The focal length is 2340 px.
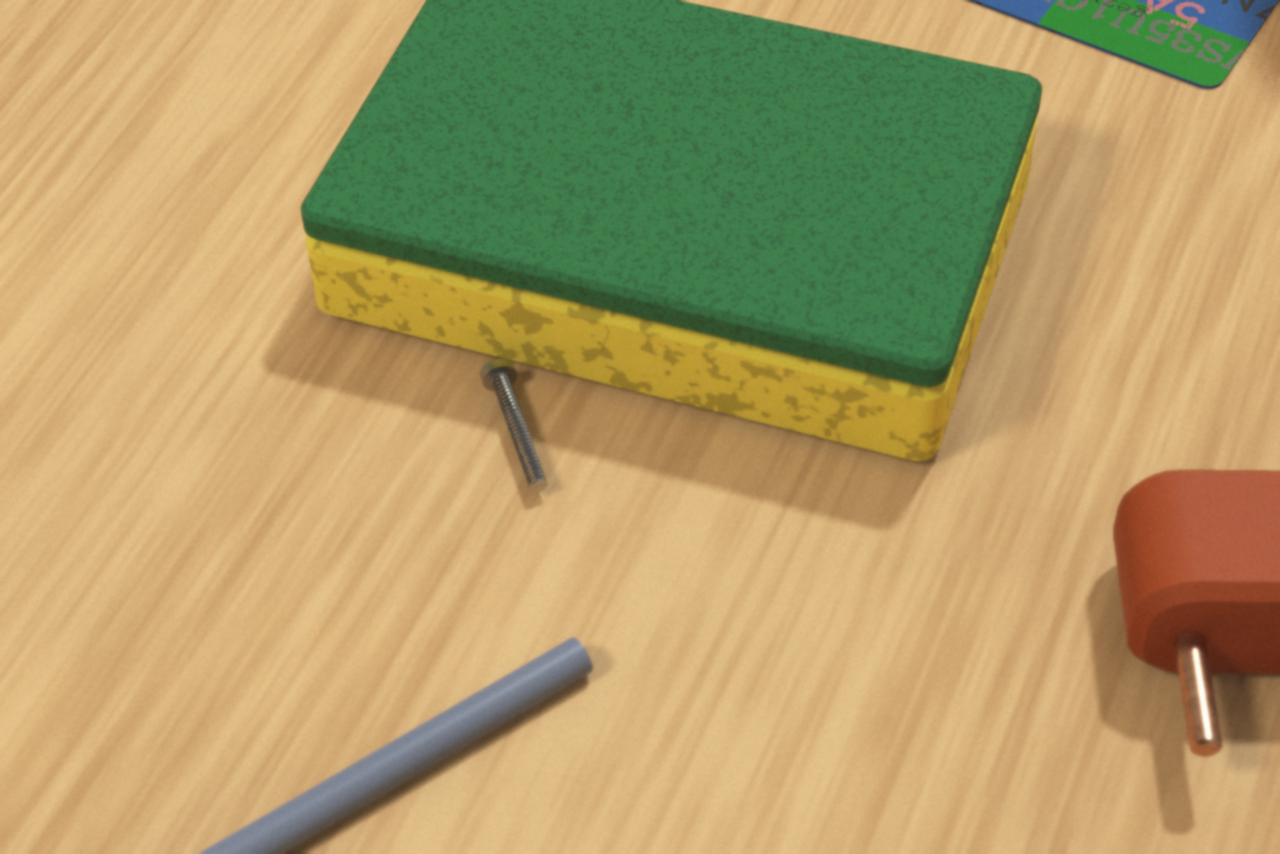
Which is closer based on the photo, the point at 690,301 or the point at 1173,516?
the point at 1173,516

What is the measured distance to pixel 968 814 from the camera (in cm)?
32.3

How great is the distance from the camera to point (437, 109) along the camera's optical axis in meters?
0.381

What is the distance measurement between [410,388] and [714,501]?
5.4 cm

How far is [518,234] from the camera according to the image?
14.25 inches

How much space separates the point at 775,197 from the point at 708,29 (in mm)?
41

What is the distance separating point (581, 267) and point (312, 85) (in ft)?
0.292

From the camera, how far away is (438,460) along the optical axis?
365 millimetres

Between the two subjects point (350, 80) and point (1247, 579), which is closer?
point (1247, 579)

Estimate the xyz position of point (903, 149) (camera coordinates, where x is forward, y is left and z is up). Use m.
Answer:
(0.373, -0.042, 0.044)

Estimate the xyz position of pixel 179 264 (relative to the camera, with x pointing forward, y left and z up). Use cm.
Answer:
(39.3, 7.7, 2.7)

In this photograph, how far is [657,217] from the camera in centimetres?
36.4

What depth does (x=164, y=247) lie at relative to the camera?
0.395 meters

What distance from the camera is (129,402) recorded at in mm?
373

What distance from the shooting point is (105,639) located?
34.4 cm

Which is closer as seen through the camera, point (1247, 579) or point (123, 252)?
point (1247, 579)

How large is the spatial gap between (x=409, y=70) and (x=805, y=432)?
0.297 ft
